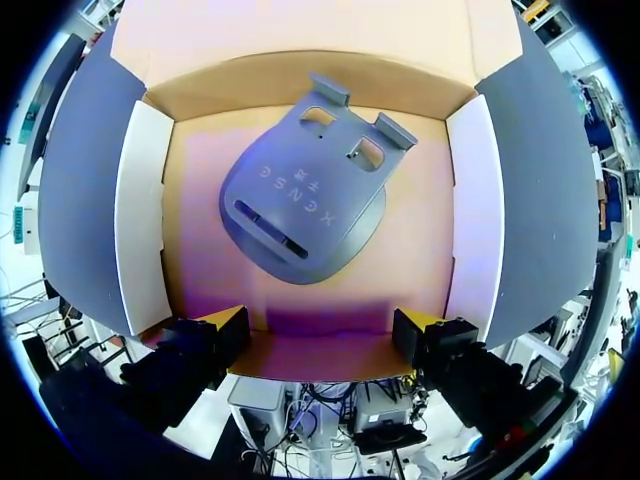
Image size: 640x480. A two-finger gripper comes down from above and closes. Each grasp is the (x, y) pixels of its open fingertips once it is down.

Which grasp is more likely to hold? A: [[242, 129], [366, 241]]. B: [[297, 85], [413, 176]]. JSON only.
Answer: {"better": "A", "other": "blocked"}

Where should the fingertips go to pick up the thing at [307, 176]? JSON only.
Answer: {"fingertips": [[264, 119], [368, 247]]}

